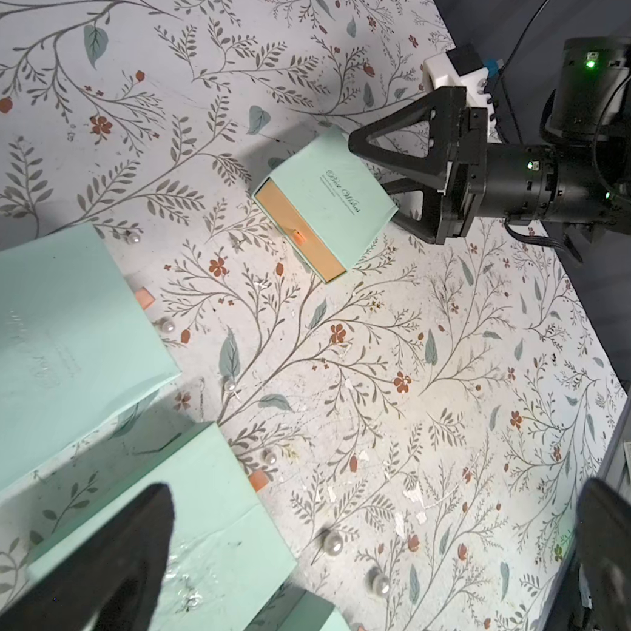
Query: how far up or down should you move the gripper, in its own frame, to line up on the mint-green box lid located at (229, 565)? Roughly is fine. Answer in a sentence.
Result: That's 0.14 meters down, gripper frame.
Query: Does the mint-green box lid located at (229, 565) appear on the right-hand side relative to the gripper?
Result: no
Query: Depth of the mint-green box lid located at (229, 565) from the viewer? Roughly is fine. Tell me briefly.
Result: Estimated at 0.21 meters.
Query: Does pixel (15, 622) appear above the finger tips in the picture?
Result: No.
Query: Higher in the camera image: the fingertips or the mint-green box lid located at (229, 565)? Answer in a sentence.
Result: The fingertips are higher in the camera image.
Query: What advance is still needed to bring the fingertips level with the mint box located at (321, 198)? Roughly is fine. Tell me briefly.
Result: 0.25 meters forward.
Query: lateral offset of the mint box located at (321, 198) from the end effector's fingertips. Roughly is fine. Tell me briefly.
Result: Roughly 0.04 meters to the left.
